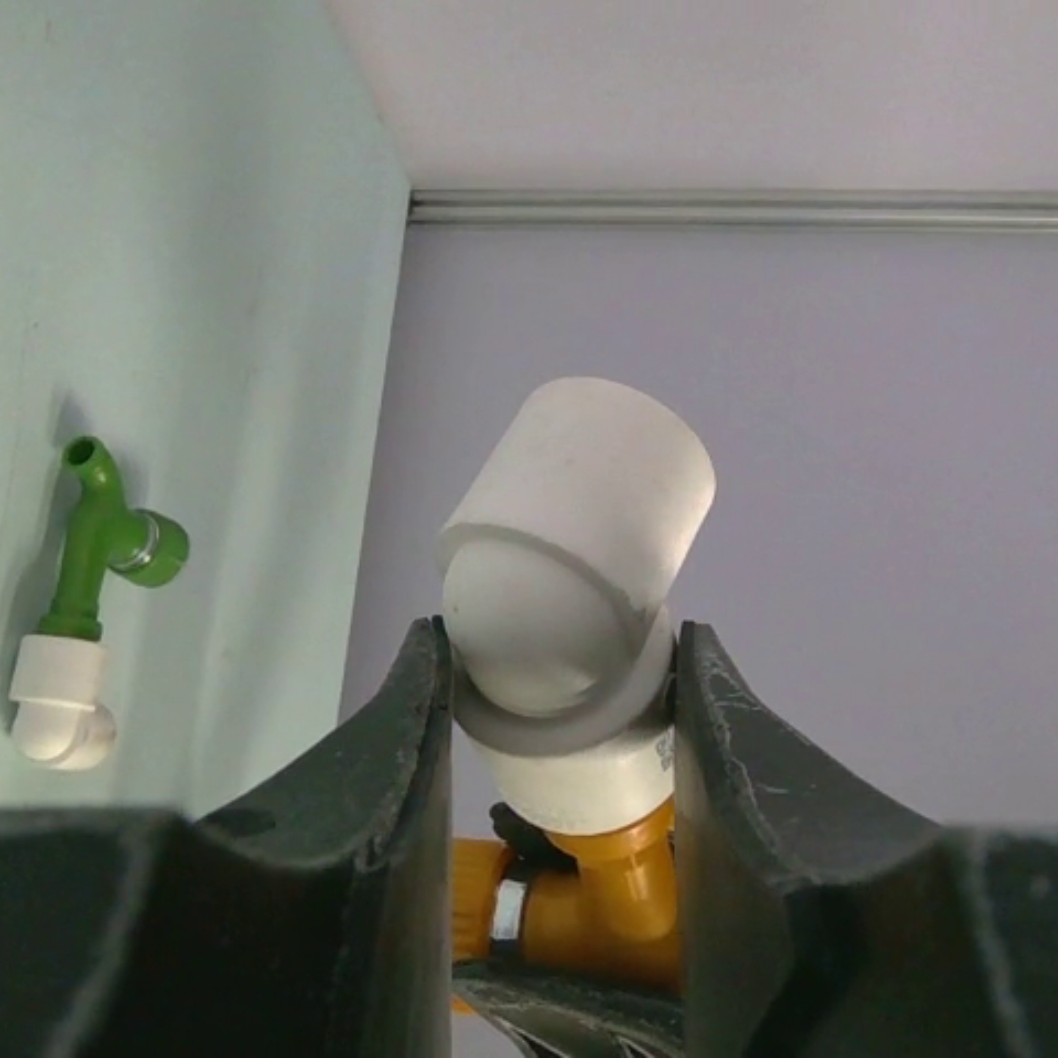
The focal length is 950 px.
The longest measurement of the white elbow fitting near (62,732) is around 2.3 in.
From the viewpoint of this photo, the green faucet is 18.3 in away.
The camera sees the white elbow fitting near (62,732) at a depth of 16.6 in.
